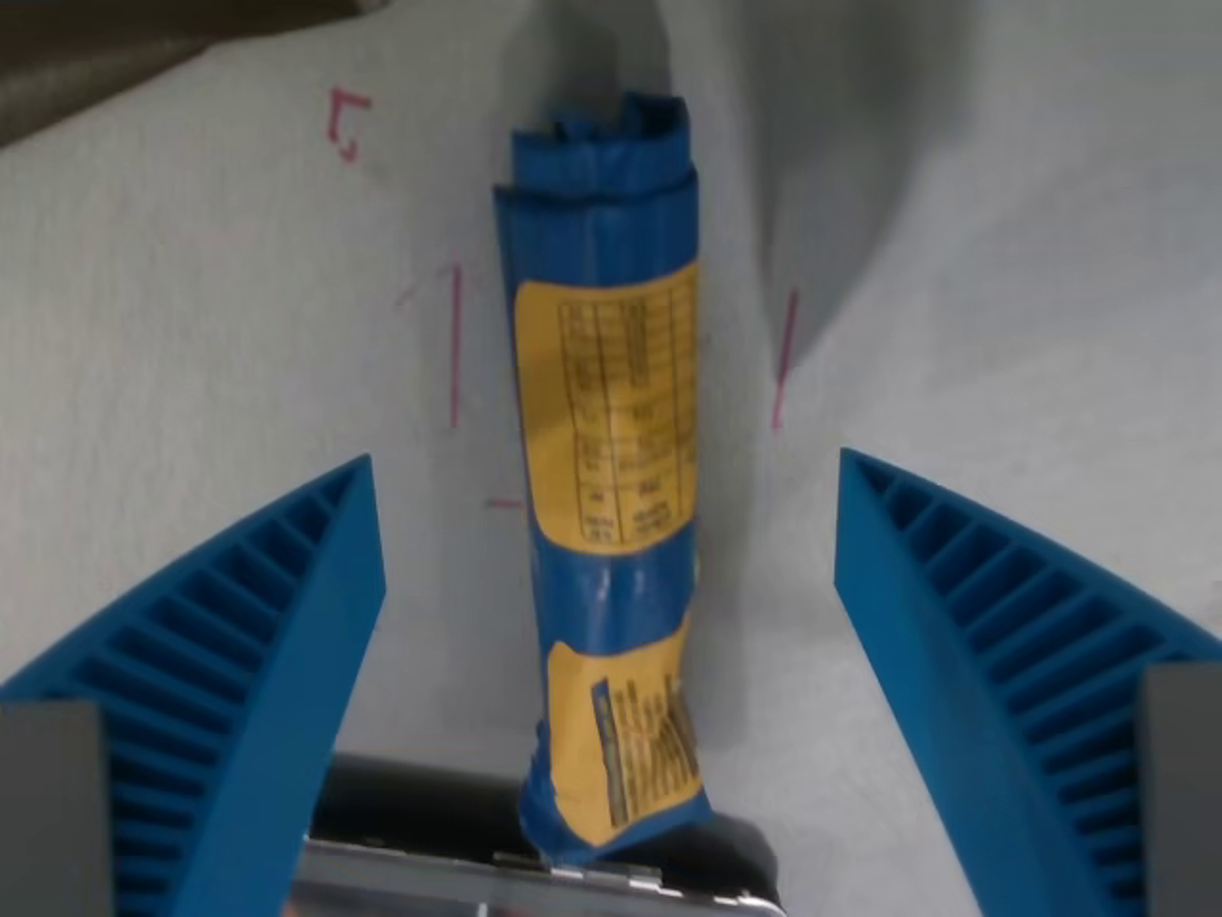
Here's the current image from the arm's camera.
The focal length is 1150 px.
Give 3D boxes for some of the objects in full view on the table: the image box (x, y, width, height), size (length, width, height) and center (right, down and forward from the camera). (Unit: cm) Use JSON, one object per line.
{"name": "blue rolled snack wrapper", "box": [495, 94, 215, 770], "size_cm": [14.9, 3.5, 3.7], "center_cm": [-0.2, 1.0, 22.1]}

